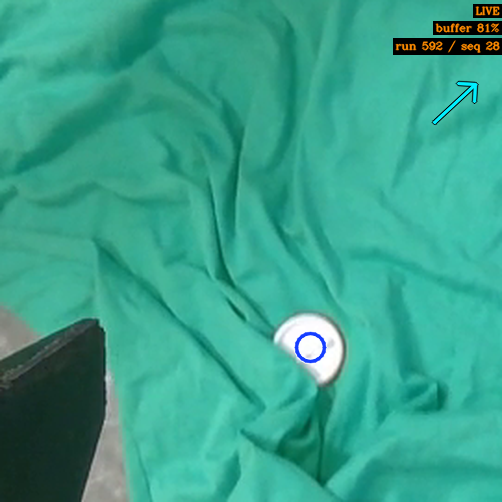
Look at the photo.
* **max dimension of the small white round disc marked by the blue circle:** 44 mm
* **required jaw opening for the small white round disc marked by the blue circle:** 30 mm
